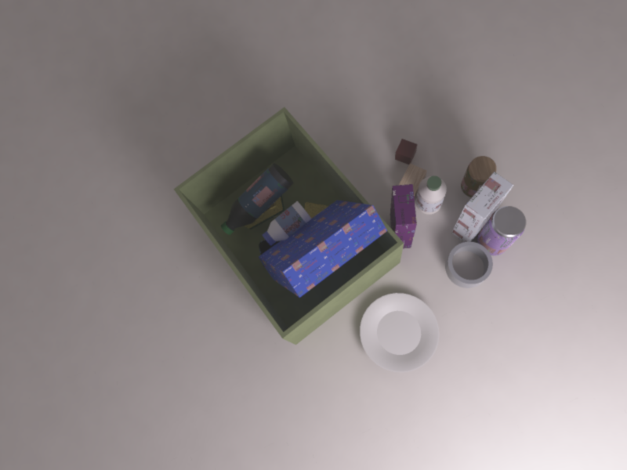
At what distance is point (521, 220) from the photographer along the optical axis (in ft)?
3.27

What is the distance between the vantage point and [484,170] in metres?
1.08

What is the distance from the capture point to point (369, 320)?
1.12 metres

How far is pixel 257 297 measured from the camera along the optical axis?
1002 mm

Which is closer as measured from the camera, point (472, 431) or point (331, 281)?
point (472, 431)

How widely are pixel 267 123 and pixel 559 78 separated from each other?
0.73 meters

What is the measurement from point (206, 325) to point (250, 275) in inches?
6.00

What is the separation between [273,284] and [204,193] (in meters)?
0.27

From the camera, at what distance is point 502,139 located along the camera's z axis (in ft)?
3.97

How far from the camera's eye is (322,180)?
1234mm

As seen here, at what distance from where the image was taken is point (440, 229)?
1.17m

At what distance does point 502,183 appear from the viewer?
3.227 ft

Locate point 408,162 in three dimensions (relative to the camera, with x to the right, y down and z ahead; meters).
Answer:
(0.227, -0.173, 1.211)

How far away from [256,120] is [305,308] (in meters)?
0.50

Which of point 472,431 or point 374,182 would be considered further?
point 374,182

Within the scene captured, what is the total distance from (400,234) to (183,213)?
0.55 meters

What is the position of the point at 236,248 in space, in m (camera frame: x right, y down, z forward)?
(-0.184, 0.033, 1.212)

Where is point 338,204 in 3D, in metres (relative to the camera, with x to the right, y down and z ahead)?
(0.054, -0.066, 1.106)

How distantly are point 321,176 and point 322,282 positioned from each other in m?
0.26

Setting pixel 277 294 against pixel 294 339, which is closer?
pixel 294 339

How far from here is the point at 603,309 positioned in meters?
1.08
